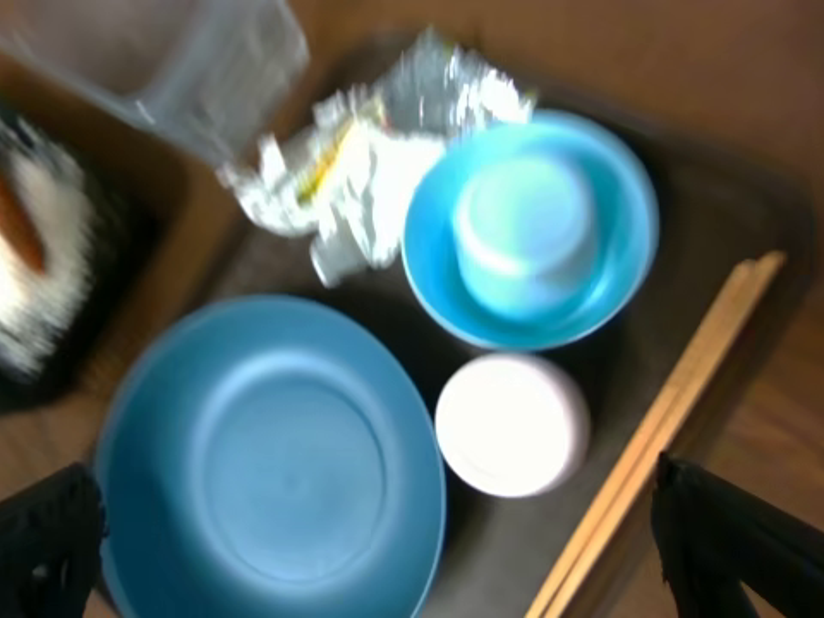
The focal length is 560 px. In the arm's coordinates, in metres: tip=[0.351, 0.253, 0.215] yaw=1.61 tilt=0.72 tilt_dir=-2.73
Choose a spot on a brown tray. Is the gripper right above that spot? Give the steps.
Brown tray: pixel (735, 212)
Spot straight below the gripper: (472, 469)
Offset right in the picture ≈ 0.130 m
Offset up in the picture ≈ 0.126 m
Picture right, in the arm's axes = (cos(yaw), sin(yaw)) = (cos(1.61), sin(1.61)) = (-0.039, 0.999)
Picture up, in the arm's axes = (-sin(yaw), cos(yaw)) = (-0.999, -0.039)
Move = offset right × picture right + offset up × picture up = 0.130 × (-0.039, 0.999) + 0.126 × (-0.999, -0.039) = (-0.131, 0.125) m
Target = tip + move = (0.351, 0.253) + (-0.131, 0.125) = (0.220, 0.378) m
Distance to move = √((-0.131)² + 0.125²) = 0.181 m
Lined up (within 0.02 m)? 0.181 ≥ 0.02, so no
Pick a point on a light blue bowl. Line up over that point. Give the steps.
Light blue bowl: pixel (560, 136)
Spot straight below the gripper: (472, 469)
Offset right in the picture ≈ 0.045 m
Offset up in the picture ≈ 0.157 m
Picture right, in the arm's axes = (cos(yaw), sin(yaw)) = (cos(1.61), sin(1.61)) = (-0.039, 0.999)
Picture up, in the arm's axes = (-sin(yaw), cos(yaw)) = (-0.999, -0.039)
Move = offset right × picture right + offset up × picture up = 0.045 × (-0.039, 0.999) + 0.157 × (-0.999, -0.039) = (-0.159, 0.039) m
Target = tip + move = (0.351, 0.253) + (-0.159, 0.039) = (0.192, 0.292) m
Distance to move = √((-0.159)² + 0.039²) = 0.164 m
Already lined up (within 0.02 m)? 0.164 ≥ 0.02, so no
